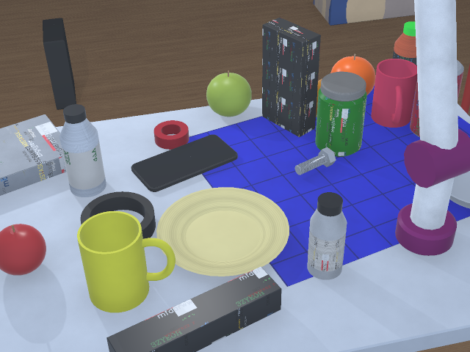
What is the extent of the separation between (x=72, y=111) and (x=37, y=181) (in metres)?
0.15

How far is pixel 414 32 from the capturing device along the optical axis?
3.876 ft

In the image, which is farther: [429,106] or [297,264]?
[297,264]

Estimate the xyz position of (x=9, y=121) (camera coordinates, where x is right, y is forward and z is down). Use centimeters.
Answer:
(-82.1, 255.4, -20.0)

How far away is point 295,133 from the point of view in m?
1.14

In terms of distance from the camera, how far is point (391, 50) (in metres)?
2.94

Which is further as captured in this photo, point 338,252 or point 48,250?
point 48,250

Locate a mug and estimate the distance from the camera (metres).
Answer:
(120, 268), 0.807 metres

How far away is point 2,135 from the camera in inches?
43.57

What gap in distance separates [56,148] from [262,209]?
1.110ft

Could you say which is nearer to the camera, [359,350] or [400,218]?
[359,350]

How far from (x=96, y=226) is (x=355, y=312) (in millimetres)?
329

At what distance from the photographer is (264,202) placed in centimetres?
98.7

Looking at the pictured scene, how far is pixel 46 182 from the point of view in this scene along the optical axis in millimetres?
1057

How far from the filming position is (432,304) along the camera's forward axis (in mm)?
850

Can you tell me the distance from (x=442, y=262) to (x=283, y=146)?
327mm

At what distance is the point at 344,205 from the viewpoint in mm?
1000

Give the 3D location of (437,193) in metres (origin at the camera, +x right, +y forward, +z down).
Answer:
(0.251, 0.868, 0.022)
